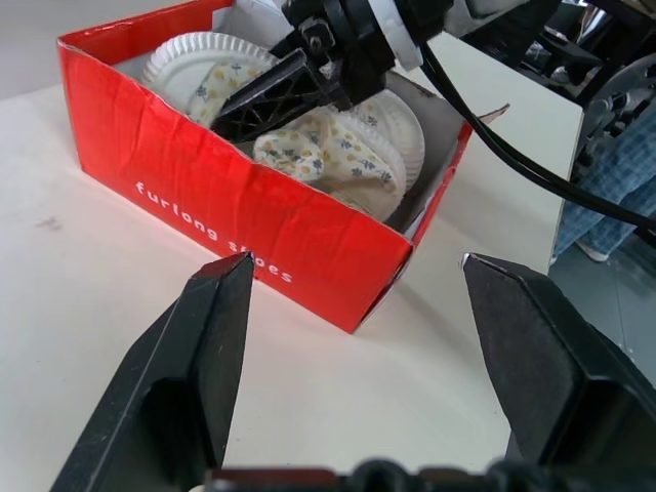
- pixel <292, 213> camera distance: 7.4 inches
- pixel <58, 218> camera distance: 8.4 inches
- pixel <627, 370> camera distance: 2.4 inches
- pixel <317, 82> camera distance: 7.8 inches
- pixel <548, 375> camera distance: 2.6 inches
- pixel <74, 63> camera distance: 7.5 inches
